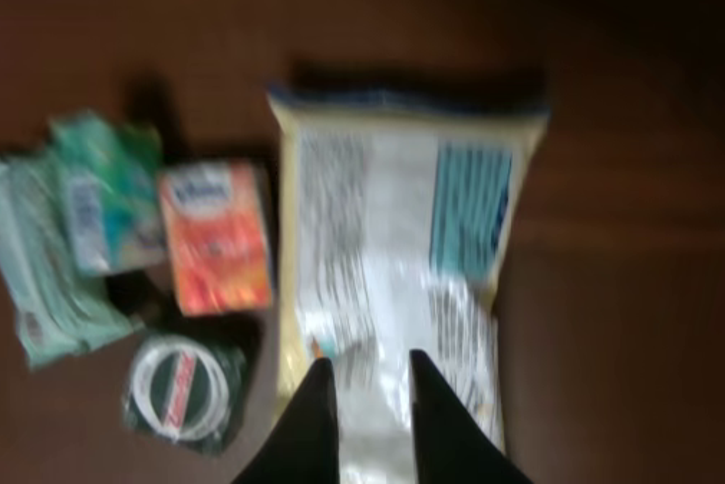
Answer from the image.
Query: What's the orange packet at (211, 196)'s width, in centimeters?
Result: Approx. 5.1 cm.
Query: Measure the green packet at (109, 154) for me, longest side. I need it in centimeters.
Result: Approx. 7.3 cm.
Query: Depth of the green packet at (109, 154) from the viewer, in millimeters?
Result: Approx. 220 mm.
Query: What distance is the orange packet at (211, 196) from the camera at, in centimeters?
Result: Approx. 23.6 cm.
